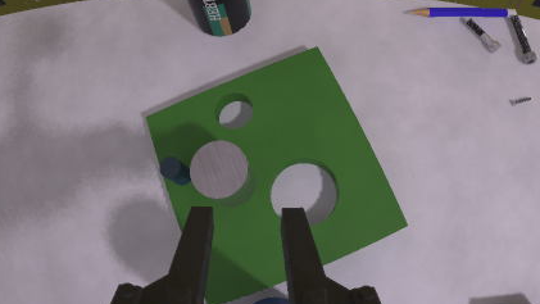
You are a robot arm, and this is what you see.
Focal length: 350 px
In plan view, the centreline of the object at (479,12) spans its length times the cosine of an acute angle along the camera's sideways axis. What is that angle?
5 deg

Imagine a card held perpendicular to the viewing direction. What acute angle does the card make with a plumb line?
74 deg

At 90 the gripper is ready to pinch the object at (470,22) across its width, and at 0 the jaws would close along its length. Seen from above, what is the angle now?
53 deg

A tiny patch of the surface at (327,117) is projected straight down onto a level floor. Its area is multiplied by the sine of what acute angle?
90 deg

